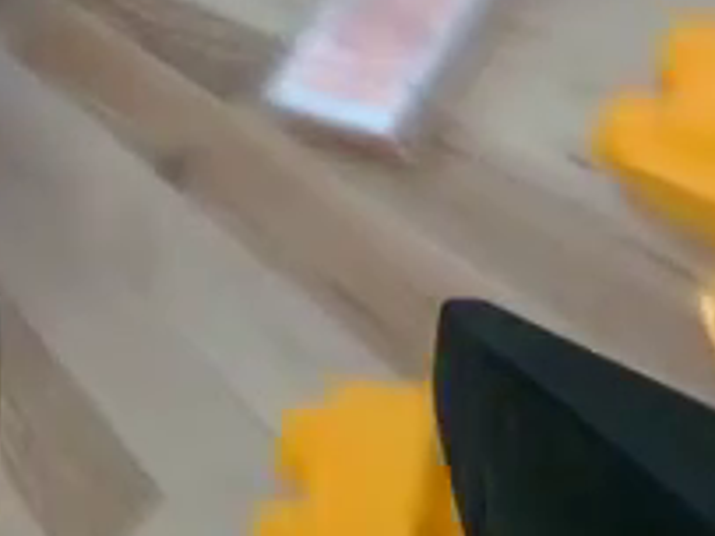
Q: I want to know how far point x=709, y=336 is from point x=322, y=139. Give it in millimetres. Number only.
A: 184
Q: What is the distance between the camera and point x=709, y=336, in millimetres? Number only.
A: 336
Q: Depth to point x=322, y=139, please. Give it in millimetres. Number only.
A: 469
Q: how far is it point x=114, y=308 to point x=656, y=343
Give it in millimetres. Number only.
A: 218
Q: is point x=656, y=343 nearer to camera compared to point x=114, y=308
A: yes
